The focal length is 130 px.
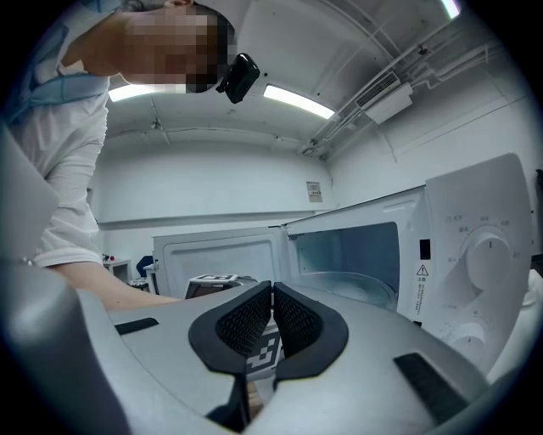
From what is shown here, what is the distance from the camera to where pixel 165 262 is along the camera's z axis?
0.801 feet

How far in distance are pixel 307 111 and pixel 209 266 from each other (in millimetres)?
2947

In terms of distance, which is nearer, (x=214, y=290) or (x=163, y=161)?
(x=214, y=290)

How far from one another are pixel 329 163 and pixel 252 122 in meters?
2.312

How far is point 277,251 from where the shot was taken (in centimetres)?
35.9

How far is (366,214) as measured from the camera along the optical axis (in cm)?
15.0

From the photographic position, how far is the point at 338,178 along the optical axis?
3.086 m

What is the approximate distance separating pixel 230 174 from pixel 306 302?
8.494 ft

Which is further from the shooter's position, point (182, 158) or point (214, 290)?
point (182, 158)

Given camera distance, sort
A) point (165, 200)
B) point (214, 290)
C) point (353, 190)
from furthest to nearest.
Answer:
point (353, 190)
point (165, 200)
point (214, 290)

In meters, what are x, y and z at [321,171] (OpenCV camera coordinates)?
(1.309, -1.316, 3.270)

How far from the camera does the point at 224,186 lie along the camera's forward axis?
226.9cm

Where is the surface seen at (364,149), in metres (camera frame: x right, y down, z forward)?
(2.030, -1.546, 2.303)

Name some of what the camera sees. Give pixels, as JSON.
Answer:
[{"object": "plate", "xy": [361, 289]}]

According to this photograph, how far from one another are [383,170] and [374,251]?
2708 mm

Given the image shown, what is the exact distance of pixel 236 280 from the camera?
6.24 inches

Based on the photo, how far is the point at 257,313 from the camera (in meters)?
0.083

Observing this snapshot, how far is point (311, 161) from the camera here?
3193 millimetres
